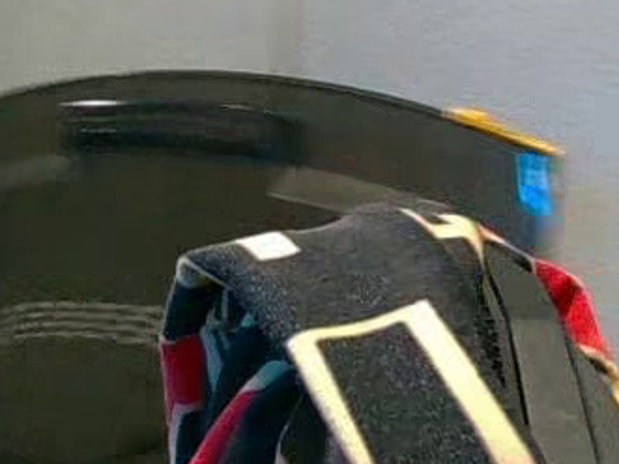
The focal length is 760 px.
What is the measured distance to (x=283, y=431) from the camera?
8.1 cm

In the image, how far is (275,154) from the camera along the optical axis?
1.312 ft

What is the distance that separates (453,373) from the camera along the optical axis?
0.235 ft

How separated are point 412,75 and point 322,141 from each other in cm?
14.9

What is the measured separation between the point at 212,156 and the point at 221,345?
1.054 feet

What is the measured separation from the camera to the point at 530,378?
0.079 m

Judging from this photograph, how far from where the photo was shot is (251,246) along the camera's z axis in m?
0.086

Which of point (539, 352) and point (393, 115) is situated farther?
point (393, 115)

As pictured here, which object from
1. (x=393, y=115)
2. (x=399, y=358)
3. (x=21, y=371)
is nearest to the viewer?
(x=399, y=358)

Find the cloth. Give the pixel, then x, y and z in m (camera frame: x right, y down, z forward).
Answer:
[395,448], at (0.007, 0.018, 0.066)

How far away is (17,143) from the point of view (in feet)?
1.599

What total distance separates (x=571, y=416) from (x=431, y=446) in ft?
0.058

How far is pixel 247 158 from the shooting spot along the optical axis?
408 mm

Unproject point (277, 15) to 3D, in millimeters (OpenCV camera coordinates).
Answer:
(-23, -161, 558)

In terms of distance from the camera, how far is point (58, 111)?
469 millimetres

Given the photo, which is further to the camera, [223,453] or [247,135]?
[247,135]

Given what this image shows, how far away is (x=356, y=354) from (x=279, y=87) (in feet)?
1.102

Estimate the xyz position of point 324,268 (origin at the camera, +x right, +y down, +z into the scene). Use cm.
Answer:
(0.2, 0.4, 8.3)
